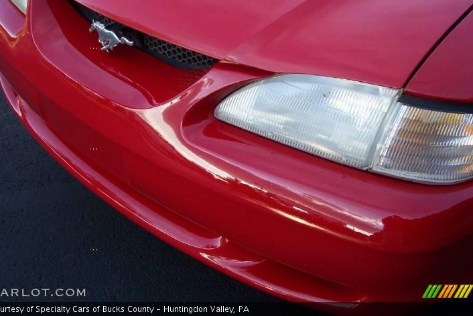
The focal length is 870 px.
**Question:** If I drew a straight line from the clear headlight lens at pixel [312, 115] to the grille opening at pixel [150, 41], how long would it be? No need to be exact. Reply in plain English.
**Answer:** That's roughly 0.6 m.

